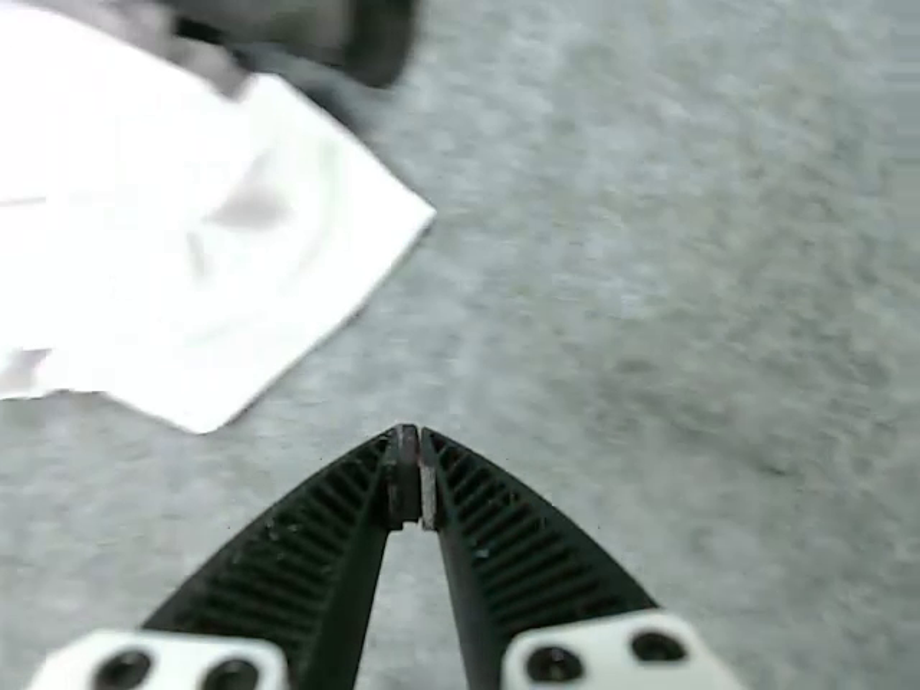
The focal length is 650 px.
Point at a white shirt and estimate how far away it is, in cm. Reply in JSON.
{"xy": [174, 259], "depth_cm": 20.1}
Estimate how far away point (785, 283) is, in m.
0.196
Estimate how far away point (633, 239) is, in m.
0.197
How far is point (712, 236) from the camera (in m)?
0.197
